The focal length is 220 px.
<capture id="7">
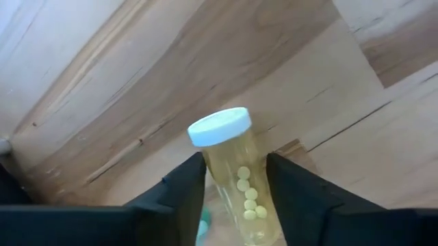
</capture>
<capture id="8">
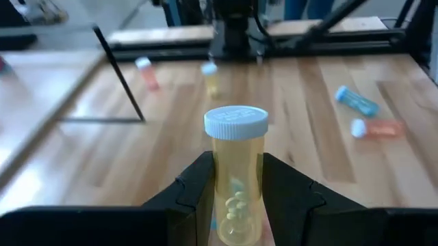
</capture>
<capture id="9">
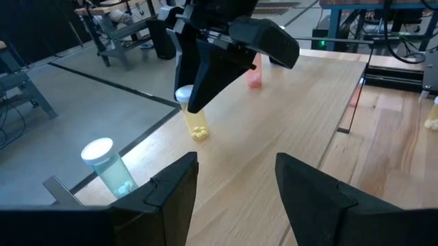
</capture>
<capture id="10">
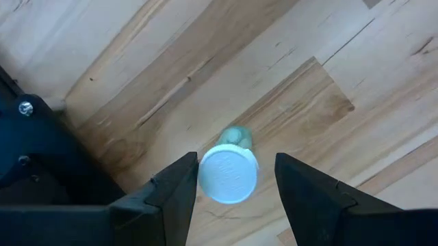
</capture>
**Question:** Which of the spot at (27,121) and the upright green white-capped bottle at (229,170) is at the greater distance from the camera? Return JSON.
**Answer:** {"result": "spot at (27,121)"}

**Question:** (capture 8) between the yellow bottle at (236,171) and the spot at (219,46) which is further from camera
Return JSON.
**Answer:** {"result": "spot at (219,46)"}

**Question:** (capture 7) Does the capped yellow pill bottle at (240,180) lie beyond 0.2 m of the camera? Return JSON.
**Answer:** {"result": false}

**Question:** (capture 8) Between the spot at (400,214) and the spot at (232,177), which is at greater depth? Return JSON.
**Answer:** {"result": "spot at (232,177)"}

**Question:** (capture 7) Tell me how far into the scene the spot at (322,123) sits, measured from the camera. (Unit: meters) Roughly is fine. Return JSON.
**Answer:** {"result_m": 0.10}

